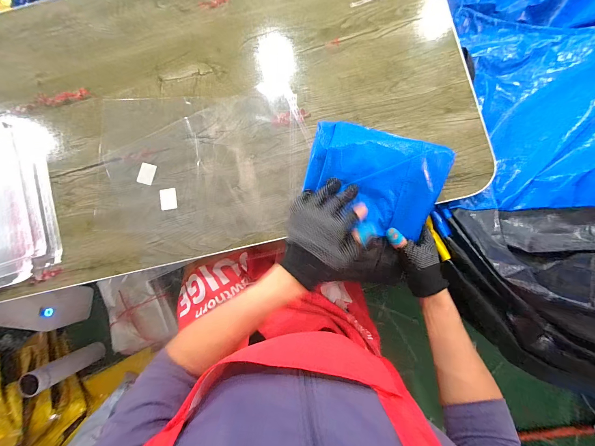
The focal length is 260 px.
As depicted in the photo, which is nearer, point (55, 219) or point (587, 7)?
point (55, 219)

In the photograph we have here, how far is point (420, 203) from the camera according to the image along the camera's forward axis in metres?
0.392

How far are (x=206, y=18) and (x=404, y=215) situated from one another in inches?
21.09

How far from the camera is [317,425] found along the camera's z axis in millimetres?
213

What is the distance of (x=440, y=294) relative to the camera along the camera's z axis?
39.3cm

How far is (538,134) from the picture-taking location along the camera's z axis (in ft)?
1.580

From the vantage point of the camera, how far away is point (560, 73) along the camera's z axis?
51.9 centimetres

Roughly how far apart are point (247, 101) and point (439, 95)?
352 mm

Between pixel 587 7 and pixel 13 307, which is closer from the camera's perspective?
pixel 587 7

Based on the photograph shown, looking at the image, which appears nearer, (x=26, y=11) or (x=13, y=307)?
(x=26, y=11)

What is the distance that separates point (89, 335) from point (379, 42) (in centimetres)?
125.1

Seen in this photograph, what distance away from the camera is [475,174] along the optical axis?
1.459 feet

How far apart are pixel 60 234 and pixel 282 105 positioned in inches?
18.98

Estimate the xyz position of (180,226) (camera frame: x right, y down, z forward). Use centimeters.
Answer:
(-21.8, 0.6, 47.8)

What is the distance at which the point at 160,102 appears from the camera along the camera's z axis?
1.641ft

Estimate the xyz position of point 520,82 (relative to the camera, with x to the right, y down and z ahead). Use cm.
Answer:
(45.9, -28.9, 53.0)

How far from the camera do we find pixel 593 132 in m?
0.442

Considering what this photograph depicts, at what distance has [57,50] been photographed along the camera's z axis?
54.3 centimetres

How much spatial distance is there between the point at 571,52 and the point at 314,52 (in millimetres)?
536

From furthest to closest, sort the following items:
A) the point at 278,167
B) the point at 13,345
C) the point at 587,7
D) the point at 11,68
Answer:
the point at 13,345, the point at 587,7, the point at 11,68, the point at 278,167

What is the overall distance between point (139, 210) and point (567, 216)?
0.765m

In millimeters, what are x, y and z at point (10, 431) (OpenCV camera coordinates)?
(-715, 520, 641)

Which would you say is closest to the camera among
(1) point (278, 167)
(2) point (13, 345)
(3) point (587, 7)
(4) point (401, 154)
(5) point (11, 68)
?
(4) point (401, 154)
